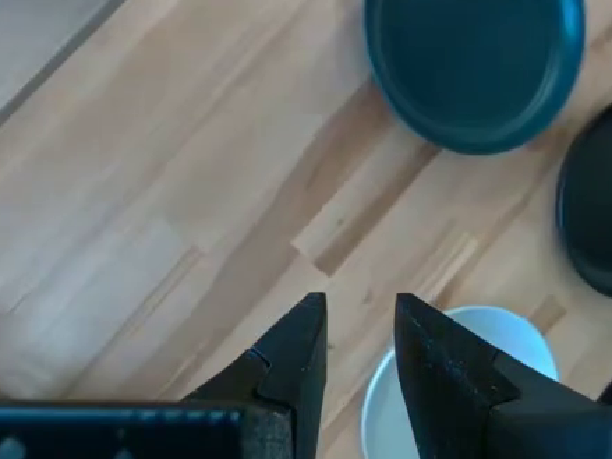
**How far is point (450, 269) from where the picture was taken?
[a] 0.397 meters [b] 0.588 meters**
[a] 0.397 meters

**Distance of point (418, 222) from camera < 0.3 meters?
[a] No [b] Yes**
[a] No

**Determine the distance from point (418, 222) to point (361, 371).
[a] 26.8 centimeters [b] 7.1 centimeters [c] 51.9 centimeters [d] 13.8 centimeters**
[d] 13.8 centimeters

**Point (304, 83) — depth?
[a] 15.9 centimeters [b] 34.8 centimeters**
[b] 34.8 centimeters

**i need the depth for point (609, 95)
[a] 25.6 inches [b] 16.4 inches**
[b] 16.4 inches

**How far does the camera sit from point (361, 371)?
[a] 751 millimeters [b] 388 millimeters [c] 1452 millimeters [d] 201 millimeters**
[b] 388 millimeters

